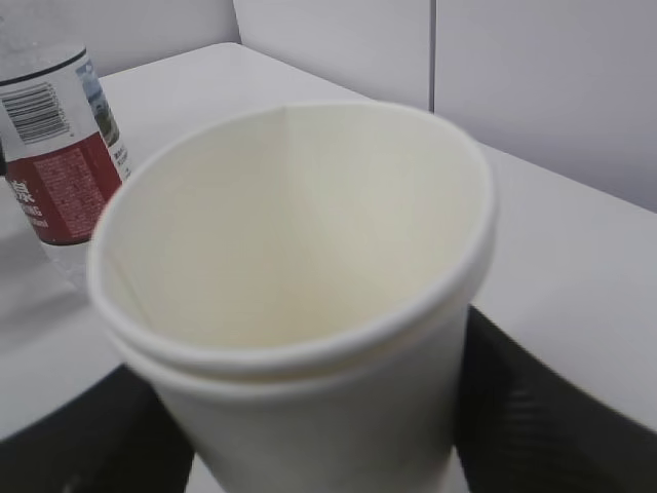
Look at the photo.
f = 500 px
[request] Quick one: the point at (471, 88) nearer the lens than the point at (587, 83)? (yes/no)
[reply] No.
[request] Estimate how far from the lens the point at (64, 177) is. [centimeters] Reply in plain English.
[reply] Roughly 25.6 centimetres.
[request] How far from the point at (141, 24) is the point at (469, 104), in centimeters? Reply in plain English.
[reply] About 47.3 centimetres.
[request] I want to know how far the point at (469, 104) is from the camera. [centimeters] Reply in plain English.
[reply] Its depth is about 40.9 centimetres.
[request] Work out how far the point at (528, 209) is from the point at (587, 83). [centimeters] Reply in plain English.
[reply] About 9.2 centimetres.
